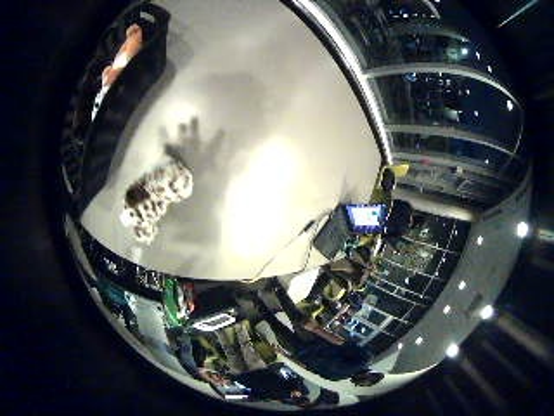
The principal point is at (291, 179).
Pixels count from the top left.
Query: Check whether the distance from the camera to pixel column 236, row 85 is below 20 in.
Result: yes
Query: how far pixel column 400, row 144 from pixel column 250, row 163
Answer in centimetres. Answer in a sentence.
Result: The direct distance between pixel column 400, row 144 and pixel column 250, row 163 works out to 407.2 cm.
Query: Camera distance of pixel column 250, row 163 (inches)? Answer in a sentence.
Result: From the viewpoint of this photo, pixel column 250, row 163 is 12.5 in away.
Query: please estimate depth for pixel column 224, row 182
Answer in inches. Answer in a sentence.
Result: The distance between the lens and pixel column 224, row 182 is 11.1 in.
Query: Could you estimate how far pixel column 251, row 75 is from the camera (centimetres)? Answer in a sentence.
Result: Along the camera's viewing axis, pixel column 251, row 75 is 26.9 cm out.
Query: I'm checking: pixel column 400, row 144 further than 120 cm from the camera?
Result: yes
